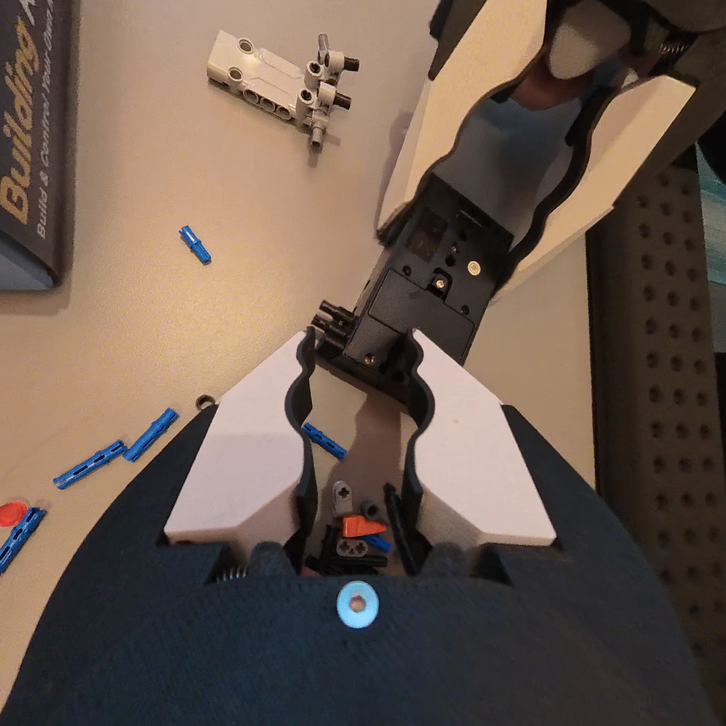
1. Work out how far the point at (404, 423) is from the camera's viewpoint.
0.175 m
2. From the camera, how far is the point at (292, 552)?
0.147 m
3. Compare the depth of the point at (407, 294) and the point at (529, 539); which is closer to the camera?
the point at (529, 539)
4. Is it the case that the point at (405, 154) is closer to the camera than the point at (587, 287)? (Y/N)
Y
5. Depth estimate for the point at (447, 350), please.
0.161 m
